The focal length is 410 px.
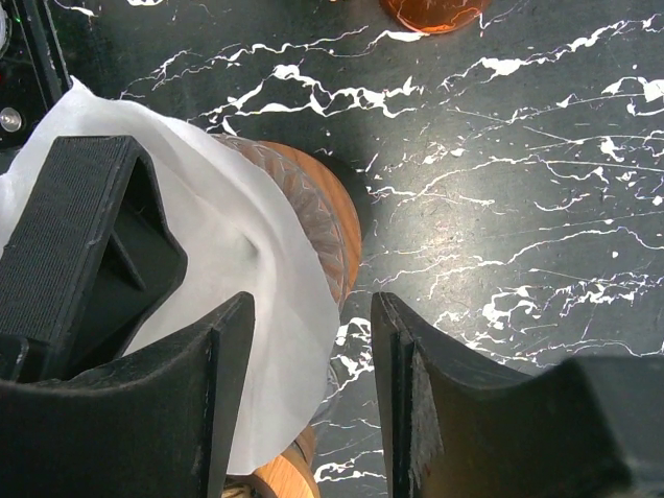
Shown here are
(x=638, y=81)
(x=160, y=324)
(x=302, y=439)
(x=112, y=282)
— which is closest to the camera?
(x=112, y=282)

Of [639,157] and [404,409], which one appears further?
[639,157]

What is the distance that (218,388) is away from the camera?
0.097m

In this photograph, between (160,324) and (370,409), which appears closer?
(160,324)

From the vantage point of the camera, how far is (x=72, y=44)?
33.9cm

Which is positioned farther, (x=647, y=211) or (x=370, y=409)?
(x=370, y=409)

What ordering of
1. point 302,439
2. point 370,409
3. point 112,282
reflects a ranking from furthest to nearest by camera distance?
point 370,409 > point 302,439 > point 112,282

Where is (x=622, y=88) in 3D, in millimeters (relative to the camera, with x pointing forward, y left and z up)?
(294, -211, 116)

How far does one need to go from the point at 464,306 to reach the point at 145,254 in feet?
0.893

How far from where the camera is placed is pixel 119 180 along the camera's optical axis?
0.310 ft

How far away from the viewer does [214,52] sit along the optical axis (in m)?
0.326

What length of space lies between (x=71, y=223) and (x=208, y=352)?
41mm

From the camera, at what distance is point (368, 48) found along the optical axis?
0.311 m

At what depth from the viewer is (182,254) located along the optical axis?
6.09 inches

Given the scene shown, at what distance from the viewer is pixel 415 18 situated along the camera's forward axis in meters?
0.297

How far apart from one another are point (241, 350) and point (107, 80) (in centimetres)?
32.0

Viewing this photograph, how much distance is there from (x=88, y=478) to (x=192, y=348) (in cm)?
3.9

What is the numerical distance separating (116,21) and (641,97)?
1.336 feet

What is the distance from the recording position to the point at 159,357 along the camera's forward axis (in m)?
0.083

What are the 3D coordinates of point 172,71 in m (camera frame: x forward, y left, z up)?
(0.333, 0.129, 0.144)

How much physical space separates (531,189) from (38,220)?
31.7 centimetres

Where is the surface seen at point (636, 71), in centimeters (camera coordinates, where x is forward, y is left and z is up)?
(29.1, -21.8, 12.7)

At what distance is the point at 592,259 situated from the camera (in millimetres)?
320
